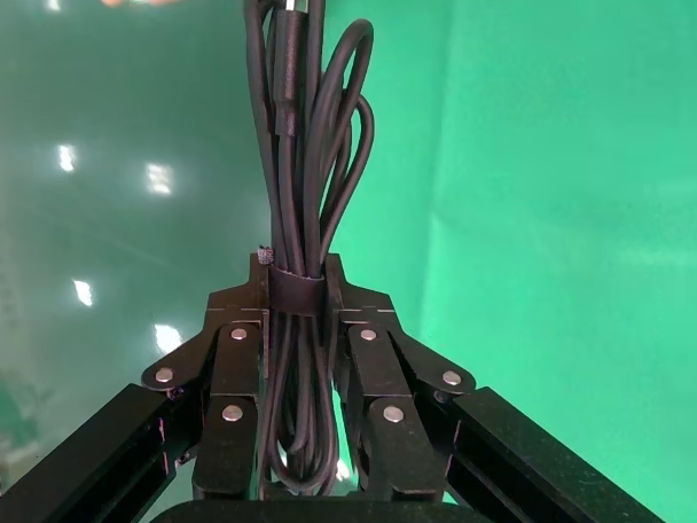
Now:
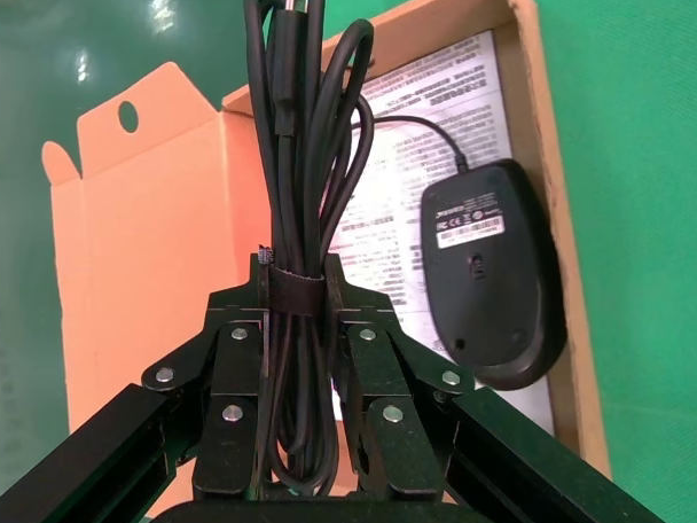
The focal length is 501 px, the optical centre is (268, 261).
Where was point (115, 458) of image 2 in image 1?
on the gripper
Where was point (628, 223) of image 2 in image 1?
out of view
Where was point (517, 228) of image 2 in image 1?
out of view
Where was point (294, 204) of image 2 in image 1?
moved
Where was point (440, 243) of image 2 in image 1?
out of view
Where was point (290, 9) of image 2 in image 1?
moved
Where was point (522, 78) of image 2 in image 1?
out of view
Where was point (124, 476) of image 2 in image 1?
on the gripper
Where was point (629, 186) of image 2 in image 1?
out of view
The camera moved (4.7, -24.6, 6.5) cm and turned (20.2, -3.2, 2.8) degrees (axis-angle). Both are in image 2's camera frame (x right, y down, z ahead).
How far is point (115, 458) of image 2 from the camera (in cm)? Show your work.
In image 1: it moves with the camera, so can't triangulate
Depth by eye ≈ 8.8 cm
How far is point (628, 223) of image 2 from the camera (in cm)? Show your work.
In image 1: out of view, so can't triangulate
Depth by eye ≈ 20.8 cm
